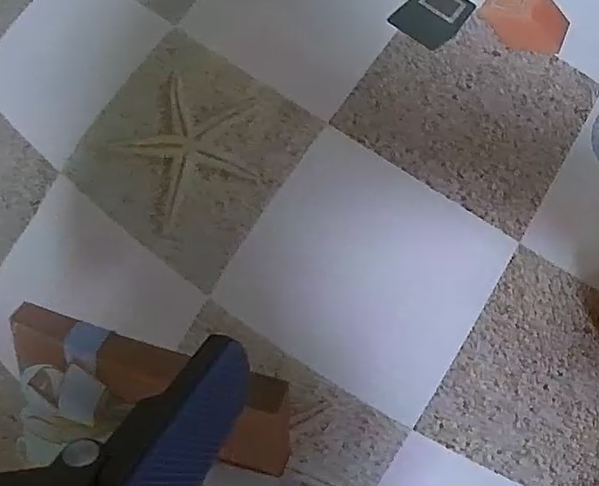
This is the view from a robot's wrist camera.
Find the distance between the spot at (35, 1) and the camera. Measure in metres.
Its depth is about 0.181 m.
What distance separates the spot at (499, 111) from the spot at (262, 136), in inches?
About 2.9 in.
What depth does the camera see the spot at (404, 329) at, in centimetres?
Somewhere near 14.3 cm.
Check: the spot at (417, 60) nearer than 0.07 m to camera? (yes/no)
no
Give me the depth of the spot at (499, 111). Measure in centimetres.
The camera is 15.0 cm from the spot at (499, 111).
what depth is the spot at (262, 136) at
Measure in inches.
I'd estimate 6.2 in.
